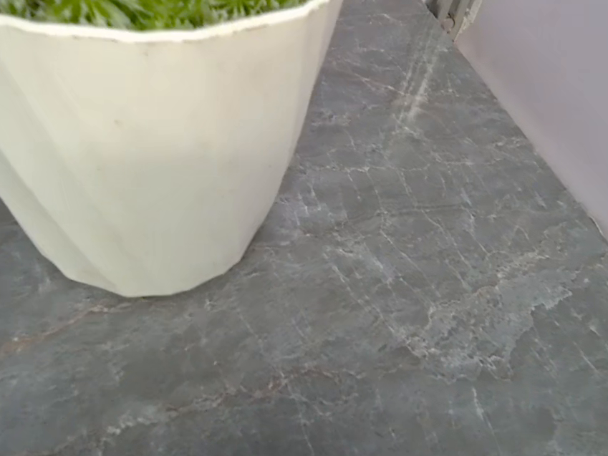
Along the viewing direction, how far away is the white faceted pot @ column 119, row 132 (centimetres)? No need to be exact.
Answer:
In camera coordinates, the white faceted pot @ column 119, row 132 has a depth of 12 centimetres.
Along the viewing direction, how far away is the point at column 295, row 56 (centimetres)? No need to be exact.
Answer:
In camera coordinates, the point at column 295, row 56 has a depth of 13 centimetres.
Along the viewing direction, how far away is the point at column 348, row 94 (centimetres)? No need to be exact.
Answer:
In camera coordinates, the point at column 348, row 94 has a depth of 33 centimetres.
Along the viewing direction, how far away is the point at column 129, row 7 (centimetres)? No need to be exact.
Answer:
In camera coordinates, the point at column 129, row 7 has a depth of 11 centimetres.
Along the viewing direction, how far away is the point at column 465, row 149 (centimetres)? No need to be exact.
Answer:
In camera coordinates, the point at column 465, row 149 has a depth of 31 centimetres.
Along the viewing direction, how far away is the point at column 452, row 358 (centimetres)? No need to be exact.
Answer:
In camera coordinates, the point at column 452, row 358 has a depth of 21 centimetres.
